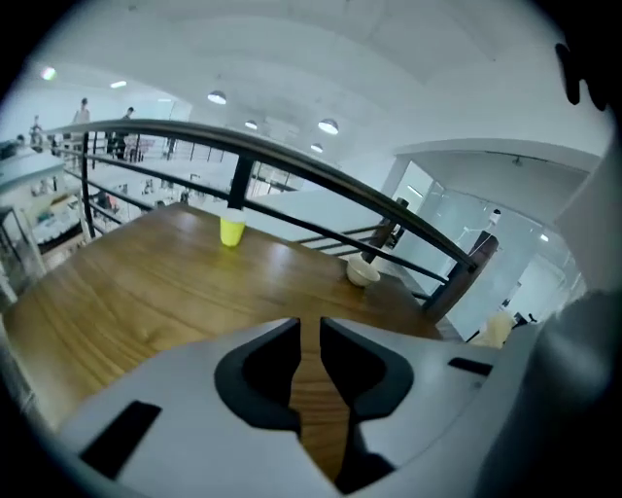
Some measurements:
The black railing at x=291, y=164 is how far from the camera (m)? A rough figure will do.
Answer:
~0.5 metres.
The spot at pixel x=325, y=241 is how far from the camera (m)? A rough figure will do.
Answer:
~2.3 metres.
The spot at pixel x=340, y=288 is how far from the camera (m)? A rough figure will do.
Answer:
~0.4 metres.
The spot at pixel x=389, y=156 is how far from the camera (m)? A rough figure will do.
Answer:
~2.8 metres.
